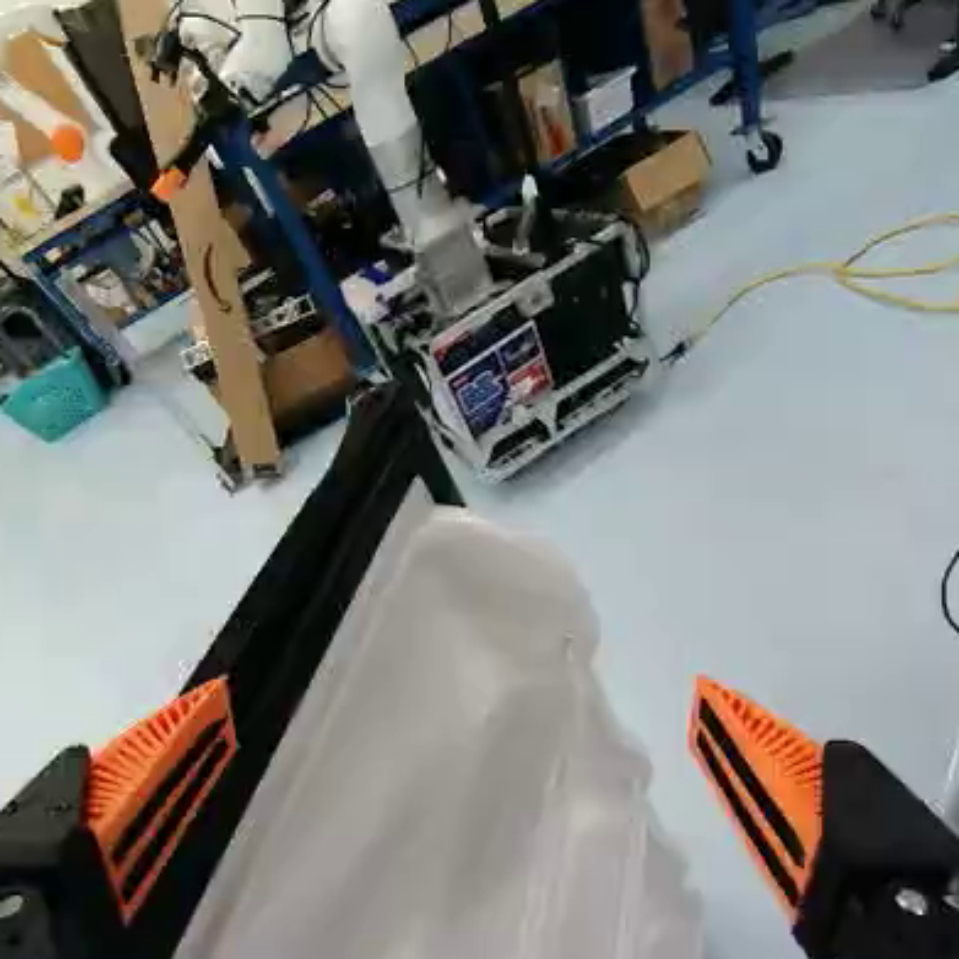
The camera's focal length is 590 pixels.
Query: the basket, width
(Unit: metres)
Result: 0.49 m
